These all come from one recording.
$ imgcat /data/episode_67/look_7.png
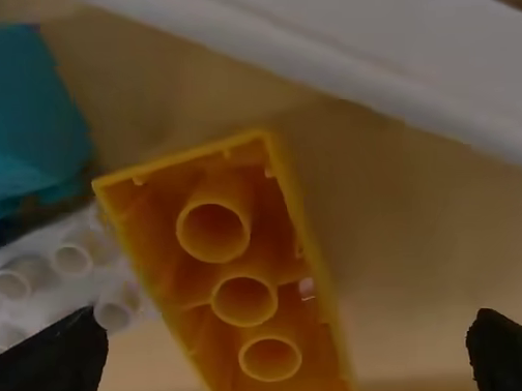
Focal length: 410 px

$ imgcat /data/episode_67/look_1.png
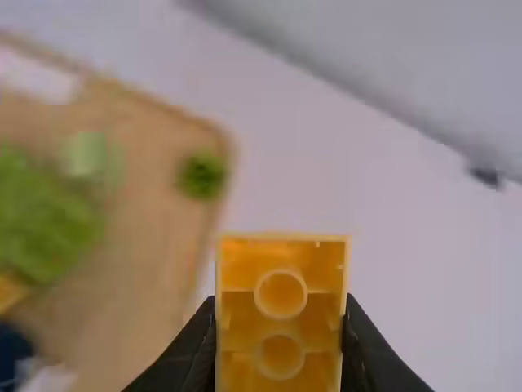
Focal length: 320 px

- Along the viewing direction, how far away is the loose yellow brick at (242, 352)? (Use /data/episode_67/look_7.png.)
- It's 3.5 in away.
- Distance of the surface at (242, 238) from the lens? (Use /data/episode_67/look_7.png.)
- The camera is 3.1 in from the surface at (242, 238).
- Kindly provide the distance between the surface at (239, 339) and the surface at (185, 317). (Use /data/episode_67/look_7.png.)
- About 0.5 in, straight-line.
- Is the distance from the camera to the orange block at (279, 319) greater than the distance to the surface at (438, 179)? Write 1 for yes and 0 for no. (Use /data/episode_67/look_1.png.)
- 0
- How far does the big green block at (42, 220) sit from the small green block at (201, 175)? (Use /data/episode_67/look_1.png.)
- I get 4.6 in.
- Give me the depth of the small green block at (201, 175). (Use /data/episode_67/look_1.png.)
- Roughly 10.7 in.
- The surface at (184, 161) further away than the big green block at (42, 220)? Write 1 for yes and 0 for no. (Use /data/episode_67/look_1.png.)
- 1
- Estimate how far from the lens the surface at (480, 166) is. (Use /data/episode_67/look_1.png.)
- Its depth is about 16.8 in.
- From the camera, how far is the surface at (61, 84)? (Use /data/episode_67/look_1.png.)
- Close to 9.7 in.
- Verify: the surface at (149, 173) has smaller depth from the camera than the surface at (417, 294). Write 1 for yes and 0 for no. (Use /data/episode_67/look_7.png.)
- 1
